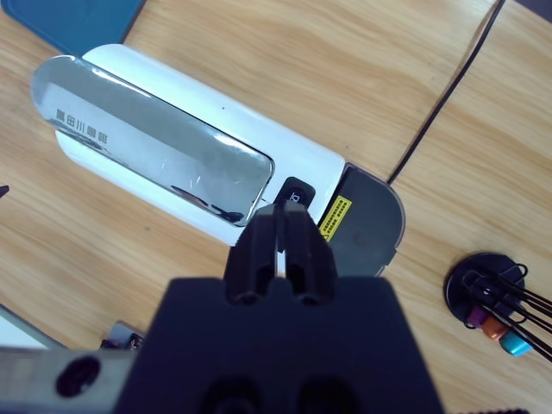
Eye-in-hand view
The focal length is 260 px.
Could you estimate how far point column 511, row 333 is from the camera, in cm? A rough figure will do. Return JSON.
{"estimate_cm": 28}
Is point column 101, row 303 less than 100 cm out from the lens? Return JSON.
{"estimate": true}
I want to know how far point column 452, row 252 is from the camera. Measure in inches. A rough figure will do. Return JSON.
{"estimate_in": 14}
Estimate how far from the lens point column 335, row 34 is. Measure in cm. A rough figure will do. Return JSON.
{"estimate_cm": 34}
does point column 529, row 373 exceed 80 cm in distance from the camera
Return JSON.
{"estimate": false}
